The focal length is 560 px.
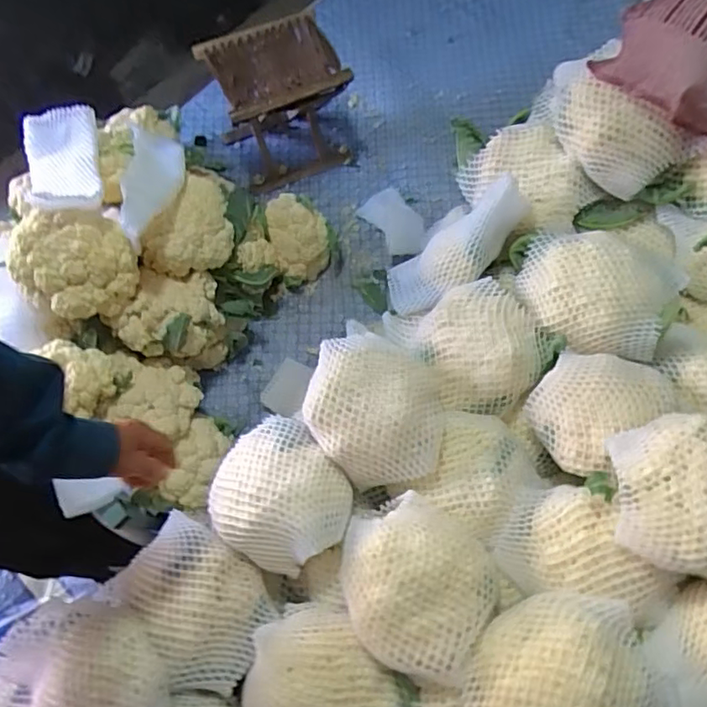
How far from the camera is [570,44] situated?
140.8cm

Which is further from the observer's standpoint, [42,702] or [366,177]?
[366,177]

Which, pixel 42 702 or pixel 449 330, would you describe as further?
pixel 449 330

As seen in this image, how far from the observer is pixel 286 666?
28.16 inches

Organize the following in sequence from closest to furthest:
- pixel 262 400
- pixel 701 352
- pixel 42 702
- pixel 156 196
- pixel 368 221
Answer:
1. pixel 42 702
2. pixel 701 352
3. pixel 156 196
4. pixel 262 400
5. pixel 368 221

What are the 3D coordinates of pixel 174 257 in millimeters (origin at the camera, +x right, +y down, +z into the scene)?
(-318, -170, 1013)

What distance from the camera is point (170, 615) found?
0.747m

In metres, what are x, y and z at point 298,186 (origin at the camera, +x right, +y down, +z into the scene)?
(-0.131, -0.397, 1.362)

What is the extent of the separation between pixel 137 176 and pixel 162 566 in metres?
0.653

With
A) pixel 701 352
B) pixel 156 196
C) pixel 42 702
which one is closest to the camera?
pixel 42 702

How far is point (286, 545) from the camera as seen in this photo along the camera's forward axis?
776 mm

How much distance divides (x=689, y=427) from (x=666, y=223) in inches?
15.66

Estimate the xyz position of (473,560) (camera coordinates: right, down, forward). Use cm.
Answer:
(16.2, 27.8, 74.6)

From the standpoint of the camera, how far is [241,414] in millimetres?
1148

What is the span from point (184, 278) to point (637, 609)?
88.6cm

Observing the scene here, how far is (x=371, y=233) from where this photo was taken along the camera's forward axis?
1301 mm

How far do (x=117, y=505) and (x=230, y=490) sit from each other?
0.260 meters

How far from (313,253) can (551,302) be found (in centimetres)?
54.2

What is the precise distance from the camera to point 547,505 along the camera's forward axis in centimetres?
76.9

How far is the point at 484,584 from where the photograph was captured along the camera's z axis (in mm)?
732

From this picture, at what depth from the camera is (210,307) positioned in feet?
3.565

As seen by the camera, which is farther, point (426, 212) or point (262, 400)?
point (426, 212)

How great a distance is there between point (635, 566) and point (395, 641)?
316 mm
